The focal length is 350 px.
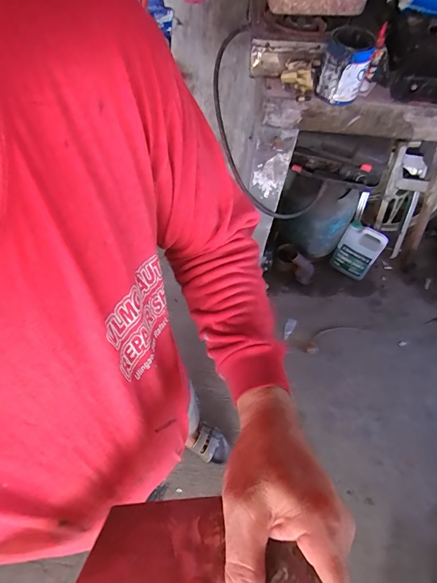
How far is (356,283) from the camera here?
5.473 feet

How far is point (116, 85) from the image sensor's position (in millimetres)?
202

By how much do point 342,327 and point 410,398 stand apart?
0.388 m

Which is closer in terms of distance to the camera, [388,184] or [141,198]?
[141,198]

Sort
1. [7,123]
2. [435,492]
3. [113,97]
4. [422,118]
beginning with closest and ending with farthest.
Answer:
[7,123], [113,97], [422,118], [435,492]

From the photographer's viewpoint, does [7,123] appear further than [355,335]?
No

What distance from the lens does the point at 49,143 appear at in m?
0.186

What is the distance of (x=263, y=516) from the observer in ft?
0.723

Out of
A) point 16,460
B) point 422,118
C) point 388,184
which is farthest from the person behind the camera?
point 388,184

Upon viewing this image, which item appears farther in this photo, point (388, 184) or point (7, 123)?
point (388, 184)

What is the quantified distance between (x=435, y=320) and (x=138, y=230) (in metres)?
1.730

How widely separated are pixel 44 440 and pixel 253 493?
5.65 inches

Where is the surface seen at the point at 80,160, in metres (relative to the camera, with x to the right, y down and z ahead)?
(-0.079, -0.076, 0.202)

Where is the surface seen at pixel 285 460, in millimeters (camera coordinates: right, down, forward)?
(45, 113, 235)

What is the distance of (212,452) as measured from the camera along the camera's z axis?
1.250 metres

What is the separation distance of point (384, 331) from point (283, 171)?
893 millimetres

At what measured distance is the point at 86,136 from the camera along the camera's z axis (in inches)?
7.89

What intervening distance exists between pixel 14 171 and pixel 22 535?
10.38 inches

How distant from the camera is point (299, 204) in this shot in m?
1.489

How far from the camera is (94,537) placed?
0.321 meters

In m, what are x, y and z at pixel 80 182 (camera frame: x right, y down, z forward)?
(-0.080, -0.063, 0.204)

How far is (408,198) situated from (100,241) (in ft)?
5.916

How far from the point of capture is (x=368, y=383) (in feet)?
4.733
